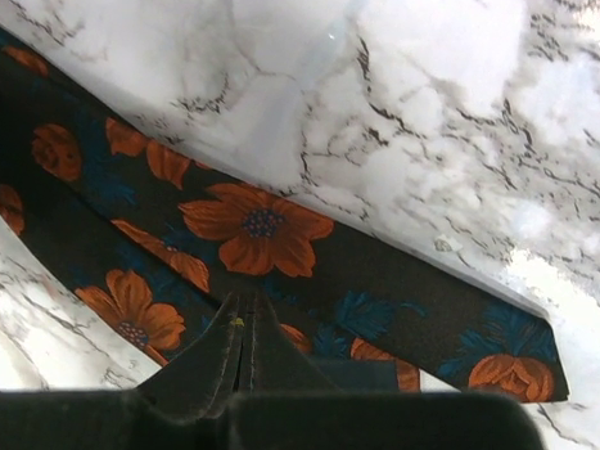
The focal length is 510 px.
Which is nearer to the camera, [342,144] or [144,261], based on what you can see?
[342,144]

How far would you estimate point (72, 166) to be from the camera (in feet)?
0.550

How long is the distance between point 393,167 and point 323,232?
0.029 m

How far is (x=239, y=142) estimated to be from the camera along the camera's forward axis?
0.513 ft

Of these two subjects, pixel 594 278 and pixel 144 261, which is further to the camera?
pixel 144 261

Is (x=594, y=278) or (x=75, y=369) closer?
(x=594, y=278)

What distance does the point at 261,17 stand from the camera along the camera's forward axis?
0.140 m

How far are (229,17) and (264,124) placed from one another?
3.1 cm

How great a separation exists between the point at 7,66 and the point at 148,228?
7.1 cm

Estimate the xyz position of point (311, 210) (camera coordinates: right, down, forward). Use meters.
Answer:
(0.003, -0.005, 0.158)

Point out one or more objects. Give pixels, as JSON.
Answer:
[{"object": "tie", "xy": [266, 229]}]

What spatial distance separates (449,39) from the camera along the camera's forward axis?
0.129 m

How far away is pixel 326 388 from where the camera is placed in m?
0.081

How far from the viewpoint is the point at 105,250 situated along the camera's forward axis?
7.04 inches

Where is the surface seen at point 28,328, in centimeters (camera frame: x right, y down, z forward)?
(-12.6, 4.8, 22.5)

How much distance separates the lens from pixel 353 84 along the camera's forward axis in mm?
140

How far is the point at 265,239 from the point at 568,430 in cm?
11.4

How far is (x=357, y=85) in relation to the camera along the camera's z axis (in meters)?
0.139
